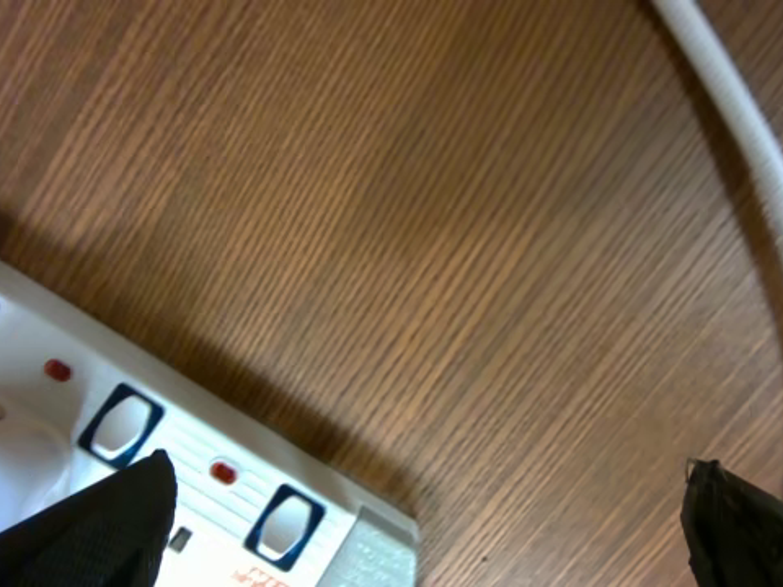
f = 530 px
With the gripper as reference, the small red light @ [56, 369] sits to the left.
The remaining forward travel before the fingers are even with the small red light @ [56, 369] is 5 cm.
